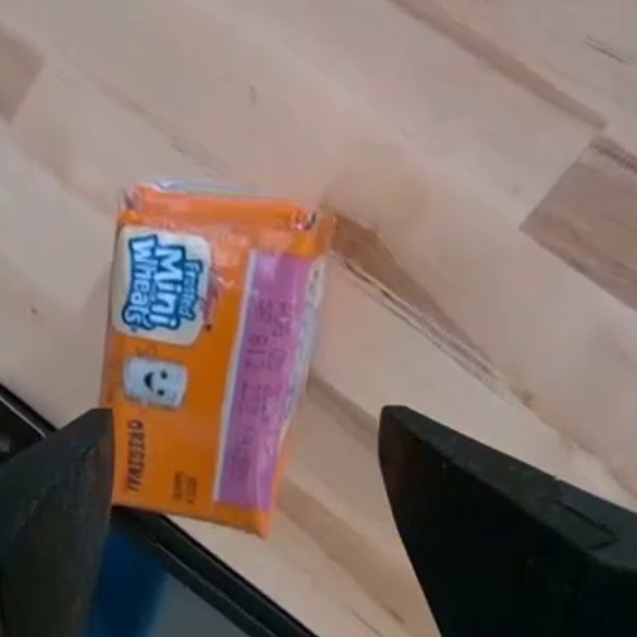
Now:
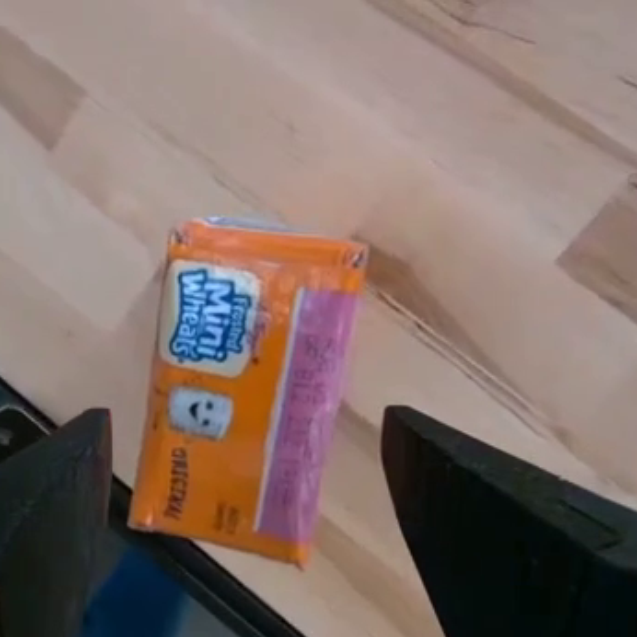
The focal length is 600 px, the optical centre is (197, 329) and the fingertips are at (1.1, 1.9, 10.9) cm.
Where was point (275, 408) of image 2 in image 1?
[230, 376]
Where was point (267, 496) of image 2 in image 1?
[225, 464]
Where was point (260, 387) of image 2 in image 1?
[214, 354]
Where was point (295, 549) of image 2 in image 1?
[256, 518]
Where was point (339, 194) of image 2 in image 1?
[304, 164]
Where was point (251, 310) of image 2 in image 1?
[203, 275]
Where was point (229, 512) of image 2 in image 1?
[187, 482]
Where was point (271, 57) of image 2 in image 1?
[234, 22]
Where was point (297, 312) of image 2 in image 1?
[249, 276]
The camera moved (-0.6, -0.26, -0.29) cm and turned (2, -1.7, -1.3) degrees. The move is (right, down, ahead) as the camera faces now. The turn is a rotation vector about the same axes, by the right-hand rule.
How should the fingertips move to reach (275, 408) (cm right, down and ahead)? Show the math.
In image 1: (230, 376)
Lens distortion: small
Corrected for the turn = (230, 376) rotated by (-2, 1.7, 1.3) degrees = (247, 398)
Parallax in x = 247 - 275 = -28 px
Pixels from centre = 247 - 197 = 50 px
Depth = (focal length · move right - pixels from centre · move ahead) / parallax = (600 · (-0.6) - 50 · (-0.29)) / (-28) = (-360 - (-14.5)) / (-28) = -345.5 / (-28) = 12.3 cm
Right of the camera = (x - centre x) · depth / focal length = (275 - 197) · 12.3 / 600 = 1.6 cm
Down from the camera = (y - centre y) · depth / focal length = (408 - 329) · 12.3 / 600 = 1.6 cm
Offset = (right, down, depth) - fingertips = (1.6, 1.6, 12.3) - (1.1, 1.9, 10.9) = (0.5, -0.3, 1.4) cm
Would the fingertips close on that exact spot? maybe
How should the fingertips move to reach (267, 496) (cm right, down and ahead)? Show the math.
In image 1: (225, 464)
Lens distortion: small
Corrected for the turn = (225, 464) rotated by (-2, 1.7, 1.3) degrees = (240, 487)
Parallax in x = 240 - 267 = -27 px
Pixels from centre = 240 - 197 = 43 px
Depth = (focal length · move right - pixels from centre · move ahead) / parallax = (600 · (-0.6) - 43 · (-0.29)) / (-27) = (-360 - (-12.47)) / (-27) = -347.53 / (-27) = 12.9 cm
Right of the camera = (x - centre x) · depth / focal length = (267 - 197) · 12.9 / 600 = 1.5 cm
Down from the camera = (y - centre y) · depth / focal length = (496 - 329) · 12.9 / 600 = 3.6 cm
Offset = (right, down, depth) - fingertips = (1.5, 3.6, 12.9) - (1.1, 1.9, 10.9) = (0.4, 1.7, 2.0) cm
Would the fingertips close on that exact spot? no
